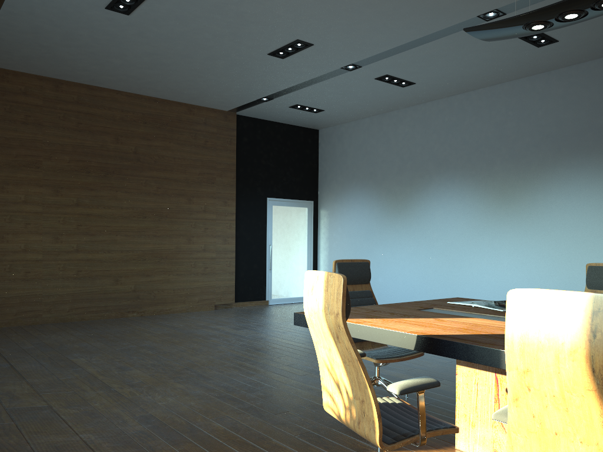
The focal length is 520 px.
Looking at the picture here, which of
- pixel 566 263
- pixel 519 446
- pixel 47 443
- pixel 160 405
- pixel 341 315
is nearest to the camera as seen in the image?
pixel 519 446

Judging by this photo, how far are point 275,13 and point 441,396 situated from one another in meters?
4.22

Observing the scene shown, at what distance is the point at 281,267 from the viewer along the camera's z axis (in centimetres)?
1075

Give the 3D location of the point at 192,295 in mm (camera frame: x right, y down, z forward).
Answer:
(-1952, 821, 9373)

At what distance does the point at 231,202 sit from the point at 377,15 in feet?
16.5

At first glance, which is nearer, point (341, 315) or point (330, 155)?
point (341, 315)

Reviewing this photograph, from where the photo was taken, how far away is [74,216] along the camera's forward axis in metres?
8.10

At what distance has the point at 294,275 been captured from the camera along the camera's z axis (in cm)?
1096

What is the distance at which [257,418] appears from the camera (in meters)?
3.72

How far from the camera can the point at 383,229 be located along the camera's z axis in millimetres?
9818

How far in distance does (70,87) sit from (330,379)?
7.33 meters

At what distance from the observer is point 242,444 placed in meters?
3.23

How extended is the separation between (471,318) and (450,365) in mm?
2379

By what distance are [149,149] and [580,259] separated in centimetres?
683

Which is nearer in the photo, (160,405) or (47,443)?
(47,443)

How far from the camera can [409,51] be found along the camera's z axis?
665cm

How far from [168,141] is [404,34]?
15.1 feet

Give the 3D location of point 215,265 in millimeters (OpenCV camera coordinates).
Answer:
(-1586, 289, 9655)

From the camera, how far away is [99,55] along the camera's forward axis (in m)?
6.91

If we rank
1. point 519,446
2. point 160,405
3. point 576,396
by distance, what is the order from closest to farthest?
1. point 576,396
2. point 519,446
3. point 160,405

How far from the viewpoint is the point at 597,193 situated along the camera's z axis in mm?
6843

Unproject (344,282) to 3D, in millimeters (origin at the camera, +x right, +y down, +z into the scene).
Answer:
(180, 136, 2172)

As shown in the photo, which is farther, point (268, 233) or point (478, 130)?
point (268, 233)
